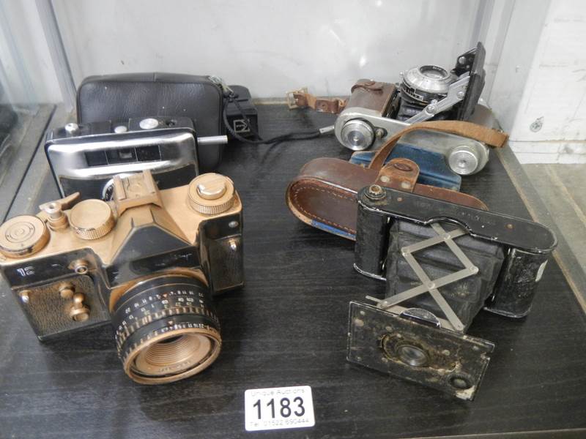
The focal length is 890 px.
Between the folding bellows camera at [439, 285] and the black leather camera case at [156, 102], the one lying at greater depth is the black leather camera case.
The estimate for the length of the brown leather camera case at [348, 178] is six inches.
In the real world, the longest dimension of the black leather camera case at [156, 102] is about four inches.
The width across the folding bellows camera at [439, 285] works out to four inches.
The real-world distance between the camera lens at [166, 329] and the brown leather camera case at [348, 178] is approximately seven inches.
